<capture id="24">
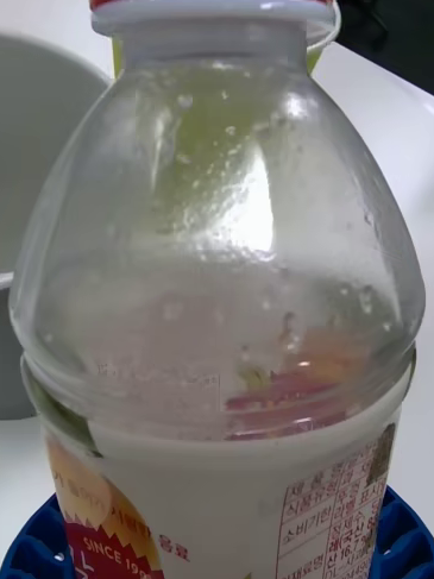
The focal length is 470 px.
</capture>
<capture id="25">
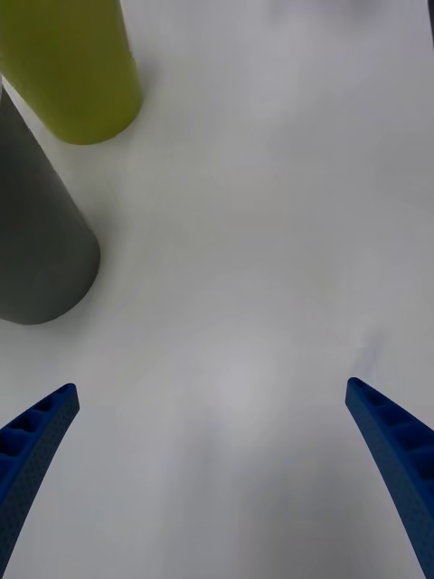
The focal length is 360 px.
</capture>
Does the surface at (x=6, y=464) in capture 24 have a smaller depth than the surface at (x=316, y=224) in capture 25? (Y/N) Y
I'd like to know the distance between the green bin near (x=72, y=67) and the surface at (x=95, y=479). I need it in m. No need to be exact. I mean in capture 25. Around 0.46 m
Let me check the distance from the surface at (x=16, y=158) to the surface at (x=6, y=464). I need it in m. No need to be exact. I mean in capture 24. Around 0.24 m
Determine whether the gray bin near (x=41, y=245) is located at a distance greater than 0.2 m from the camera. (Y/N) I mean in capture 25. Y
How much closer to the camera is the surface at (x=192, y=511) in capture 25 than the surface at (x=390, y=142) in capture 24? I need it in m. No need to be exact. 0.41 m
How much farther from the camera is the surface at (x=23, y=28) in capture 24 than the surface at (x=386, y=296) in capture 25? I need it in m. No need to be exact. 0.33 m
